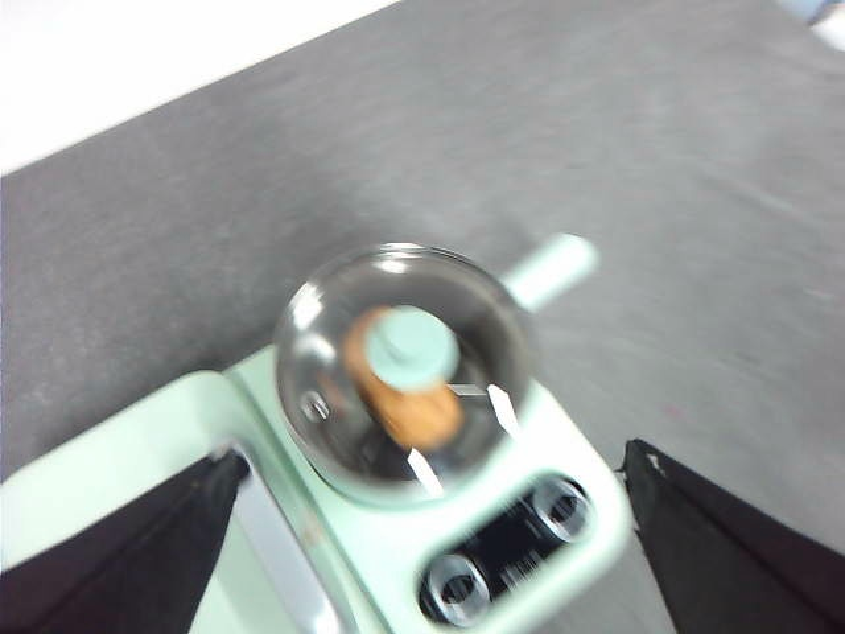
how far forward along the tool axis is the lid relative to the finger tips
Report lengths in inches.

7.5 inches.

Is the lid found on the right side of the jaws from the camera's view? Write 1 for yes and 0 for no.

0

